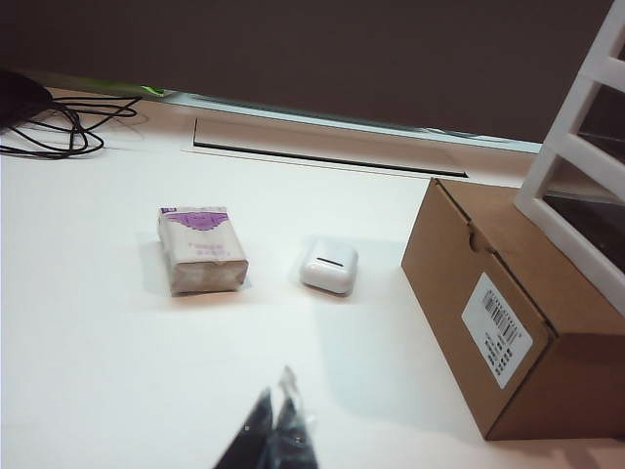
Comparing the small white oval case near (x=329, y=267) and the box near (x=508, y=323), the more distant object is the small white oval case.
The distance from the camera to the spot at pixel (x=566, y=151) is 0.294 m.
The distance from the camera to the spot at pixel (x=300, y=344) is 0.300 m.
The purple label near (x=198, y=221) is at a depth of 0.344 m.
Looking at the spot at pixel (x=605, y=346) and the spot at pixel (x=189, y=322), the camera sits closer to the spot at pixel (x=605, y=346).
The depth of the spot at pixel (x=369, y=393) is 0.279 m.
